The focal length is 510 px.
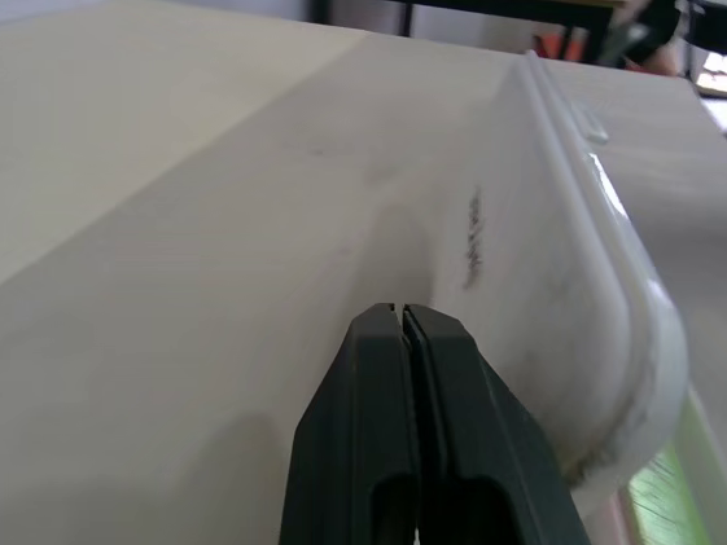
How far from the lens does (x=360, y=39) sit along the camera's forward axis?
672 millimetres

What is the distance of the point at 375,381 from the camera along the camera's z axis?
0.07 meters

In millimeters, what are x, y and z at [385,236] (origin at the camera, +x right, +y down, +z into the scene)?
(12, -19, 276)

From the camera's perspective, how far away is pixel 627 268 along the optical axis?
8.8 centimetres

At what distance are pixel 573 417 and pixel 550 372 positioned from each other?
1.2cm

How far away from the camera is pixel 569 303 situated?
0.09 m

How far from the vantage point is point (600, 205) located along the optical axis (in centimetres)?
10.7

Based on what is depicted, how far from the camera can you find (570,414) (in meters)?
0.08

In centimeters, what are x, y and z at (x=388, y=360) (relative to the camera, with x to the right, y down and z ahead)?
(0.3, 1.2, 7.1)

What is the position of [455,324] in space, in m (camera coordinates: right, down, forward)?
(0.015, 0.008, 0.083)

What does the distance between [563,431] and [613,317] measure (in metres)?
0.02

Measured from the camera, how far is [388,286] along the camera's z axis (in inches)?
9.40

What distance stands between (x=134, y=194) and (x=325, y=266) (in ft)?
0.43

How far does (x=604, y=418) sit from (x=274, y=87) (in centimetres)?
45.6

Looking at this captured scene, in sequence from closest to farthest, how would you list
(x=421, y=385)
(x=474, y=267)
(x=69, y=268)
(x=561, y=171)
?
1. (x=421, y=385)
2. (x=561, y=171)
3. (x=474, y=267)
4. (x=69, y=268)

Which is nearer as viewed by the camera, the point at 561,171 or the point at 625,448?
the point at 625,448

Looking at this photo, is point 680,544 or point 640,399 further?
point 680,544

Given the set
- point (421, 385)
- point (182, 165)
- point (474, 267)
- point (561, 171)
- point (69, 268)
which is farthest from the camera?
point (182, 165)

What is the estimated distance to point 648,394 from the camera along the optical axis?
2.84 inches

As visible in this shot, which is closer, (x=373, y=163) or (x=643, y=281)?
(x=643, y=281)

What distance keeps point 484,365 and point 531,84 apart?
148 mm

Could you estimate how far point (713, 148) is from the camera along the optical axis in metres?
0.44

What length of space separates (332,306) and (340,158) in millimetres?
162
